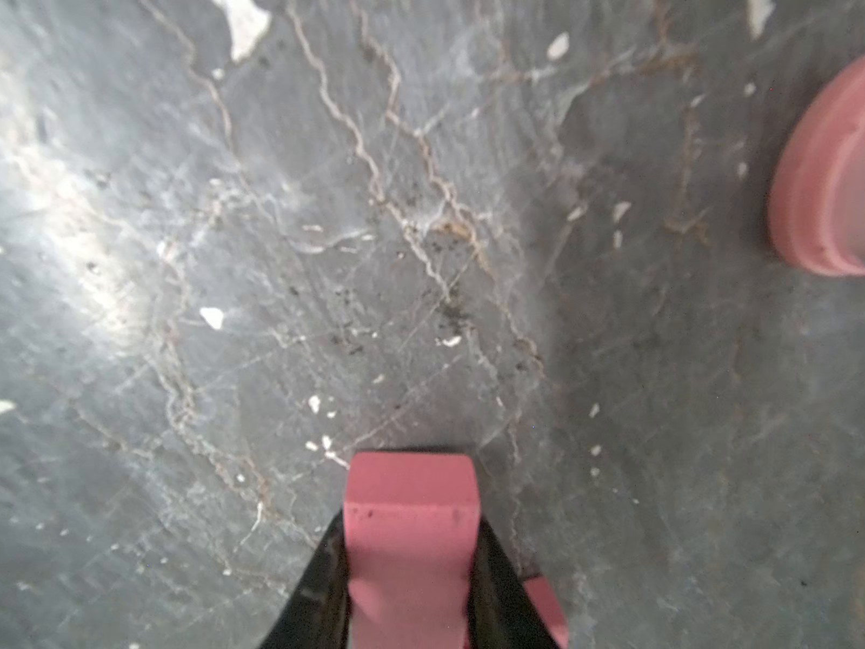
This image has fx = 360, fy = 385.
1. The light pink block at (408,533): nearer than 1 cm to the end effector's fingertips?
No
